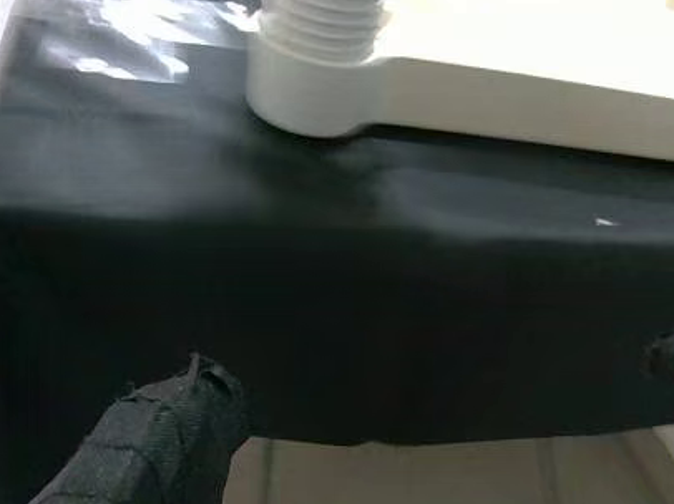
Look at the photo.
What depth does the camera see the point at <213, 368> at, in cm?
9.7
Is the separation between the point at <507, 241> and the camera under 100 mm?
No
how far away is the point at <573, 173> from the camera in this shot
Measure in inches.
10.9
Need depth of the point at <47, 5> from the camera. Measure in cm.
29.7
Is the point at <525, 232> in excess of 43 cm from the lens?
No
